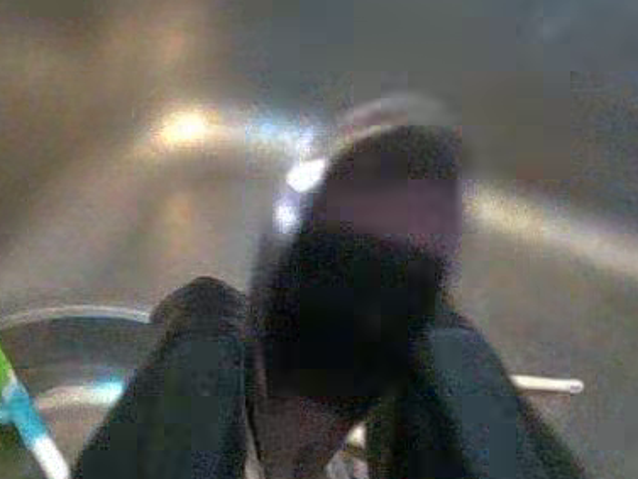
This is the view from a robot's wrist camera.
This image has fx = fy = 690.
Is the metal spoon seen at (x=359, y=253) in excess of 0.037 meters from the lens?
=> Yes
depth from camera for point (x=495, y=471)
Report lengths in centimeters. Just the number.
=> 6.3
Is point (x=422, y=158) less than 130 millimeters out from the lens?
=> Yes
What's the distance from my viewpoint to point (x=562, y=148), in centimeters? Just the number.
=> 28.0
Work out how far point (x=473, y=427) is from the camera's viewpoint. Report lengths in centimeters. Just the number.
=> 6.6
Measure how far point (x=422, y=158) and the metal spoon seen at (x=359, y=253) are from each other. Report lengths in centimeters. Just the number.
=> 1.1
